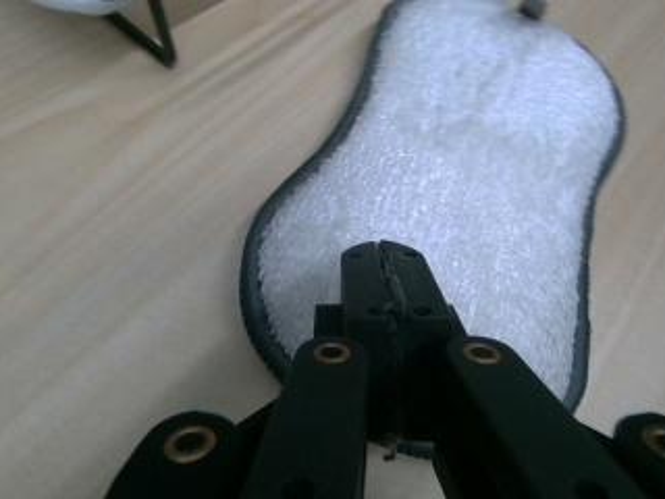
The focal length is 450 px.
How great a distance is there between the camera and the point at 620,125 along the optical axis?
0.566ft

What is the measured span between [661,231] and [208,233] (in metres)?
0.156

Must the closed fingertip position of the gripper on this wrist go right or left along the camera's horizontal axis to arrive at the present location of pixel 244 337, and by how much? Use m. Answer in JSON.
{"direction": "left", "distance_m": 0.036}

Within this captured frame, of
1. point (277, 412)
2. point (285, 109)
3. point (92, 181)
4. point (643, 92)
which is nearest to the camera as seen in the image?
point (277, 412)

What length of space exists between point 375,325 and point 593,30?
0.647 ft

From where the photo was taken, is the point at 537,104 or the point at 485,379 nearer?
the point at 485,379

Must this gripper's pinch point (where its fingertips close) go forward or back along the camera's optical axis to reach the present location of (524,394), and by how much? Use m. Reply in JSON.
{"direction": "back", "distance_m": 0.053}

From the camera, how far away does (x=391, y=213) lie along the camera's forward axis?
0.134 meters

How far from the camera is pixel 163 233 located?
0.135m

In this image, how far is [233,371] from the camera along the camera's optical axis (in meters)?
0.122

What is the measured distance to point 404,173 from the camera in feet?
0.490

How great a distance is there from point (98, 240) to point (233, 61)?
0.265 ft

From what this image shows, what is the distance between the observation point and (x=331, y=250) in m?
0.121

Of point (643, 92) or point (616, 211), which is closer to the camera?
point (616, 211)

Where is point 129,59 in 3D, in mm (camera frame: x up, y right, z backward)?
(67, -72, -160)

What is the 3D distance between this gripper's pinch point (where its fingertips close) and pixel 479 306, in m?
0.029

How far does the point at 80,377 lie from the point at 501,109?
0.160 metres

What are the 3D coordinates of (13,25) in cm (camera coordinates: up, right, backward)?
(7.9, -11.3, -16.0)

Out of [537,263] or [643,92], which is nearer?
[537,263]

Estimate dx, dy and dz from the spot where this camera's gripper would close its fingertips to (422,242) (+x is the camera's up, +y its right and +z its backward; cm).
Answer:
(1.0, 1.4, -1.4)

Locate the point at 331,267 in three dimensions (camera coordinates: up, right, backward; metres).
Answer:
(-0.005, 0.000, -0.118)

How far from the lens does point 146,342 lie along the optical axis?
122mm

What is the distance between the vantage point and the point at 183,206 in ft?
0.458

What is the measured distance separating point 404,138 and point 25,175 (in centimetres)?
12.1

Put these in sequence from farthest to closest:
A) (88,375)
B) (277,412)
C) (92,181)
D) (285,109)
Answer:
(285,109)
(92,181)
(88,375)
(277,412)

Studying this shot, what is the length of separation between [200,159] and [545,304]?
0.117 meters

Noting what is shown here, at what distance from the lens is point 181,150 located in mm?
148
